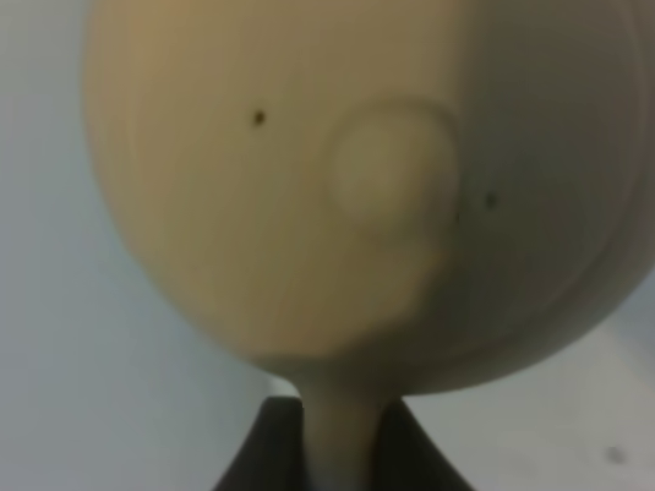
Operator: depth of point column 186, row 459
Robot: 39.1cm.
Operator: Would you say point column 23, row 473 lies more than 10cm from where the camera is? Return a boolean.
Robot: True
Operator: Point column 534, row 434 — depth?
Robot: 31.1cm.
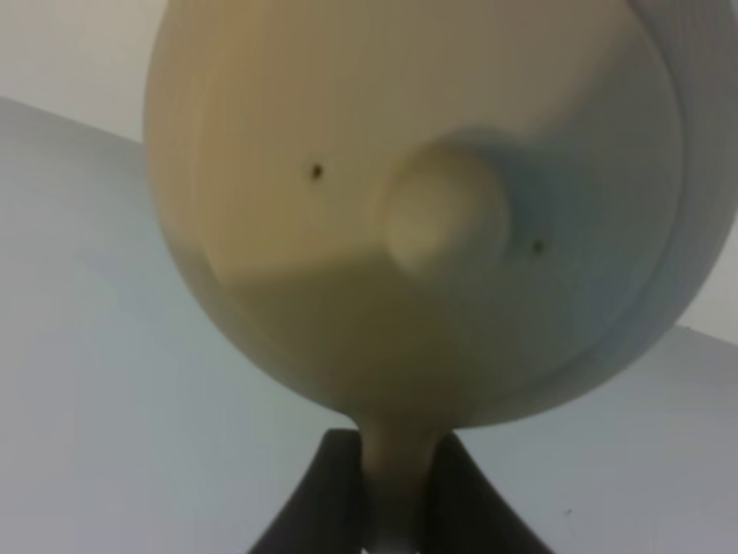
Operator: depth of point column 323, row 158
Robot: 7.7cm.
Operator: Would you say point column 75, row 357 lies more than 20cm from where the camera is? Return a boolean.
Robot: True
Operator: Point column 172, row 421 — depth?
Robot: 40.2cm.
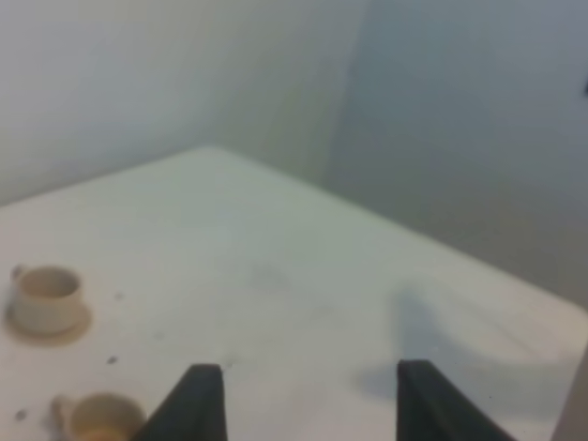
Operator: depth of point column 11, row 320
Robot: 53.5cm.
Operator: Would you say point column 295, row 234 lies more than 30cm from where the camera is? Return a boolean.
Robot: True
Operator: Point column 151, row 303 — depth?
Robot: 60.6cm.
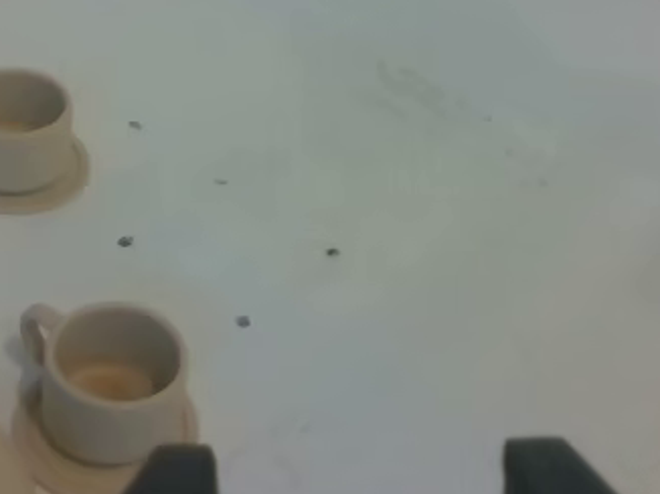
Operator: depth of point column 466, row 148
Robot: 67.5cm.
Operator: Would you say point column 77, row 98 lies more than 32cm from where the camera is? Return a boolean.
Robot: True
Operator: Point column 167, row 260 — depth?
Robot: 56.4cm.
